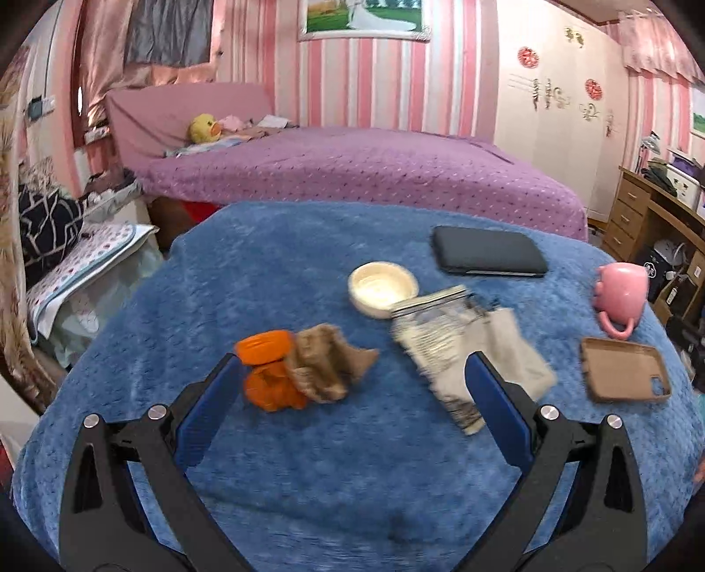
Please report the distance between the lens and the crumpled brown paper seen at (x=328, y=365). (in m) Answer in a sentence.
The z-distance from the camera to the crumpled brown paper seen at (x=328, y=365) is 0.165 meters.
How far into the scene is point (x=487, y=378), counting from the camera? (in m) Answer in a sentence.
The camera sees point (x=487, y=378) at a depth of 0.087 meters.
What distance is point (x=513, y=82) from the camera at? (in m) Answer in a sentence.
Measured from the camera, point (x=513, y=82) is 1.468 meters away.
Along the viewing direction, how far away is the orange wrapper seen at (x=267, y=372)? (in m) Answer in a sentence.
From the lens, the orange wrapper seen at (x=267, y=372) is about 0.159 meters away.
At what distance from the camera does the black phone seen at (x=489, y=258) appear? (in m) Answer in a sentence.
The distance from the camera to the black phone seen at (x=489, y=258) is 0.291 meters.
What's the distance to the small cream dish seen at (x=382, y=288) from the camera position? (in m) Answer in a sentence.
From the lens, the small cream dish seen at (x=382, y=288) is about 0.249 meters away.
Can you measure the black phone seen at (x=489, y=258) to the orange wrapper seen at (x=267, y=372)? (in m) Answer in a sentence.
A straight line from the black phone seen at (x=489, y=258) to the orange wrapper seen at (x=267, y=372) would be 0.266 meters long.
